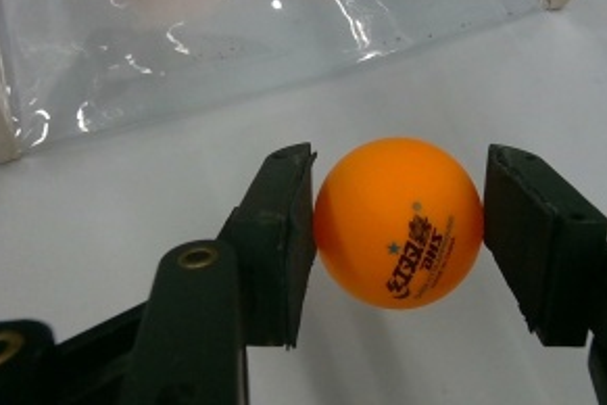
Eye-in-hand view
Can I get the width of the orange ping-pong ball?
Answer: 3.1 centimetres
Report the point-to-point distance between the orange ping-pong ball at (399, 218) and the container at (286, 7).
Answer: 15.0 centimetres
What depth does the camera see the container at?
Answer: 19.9 centimetres
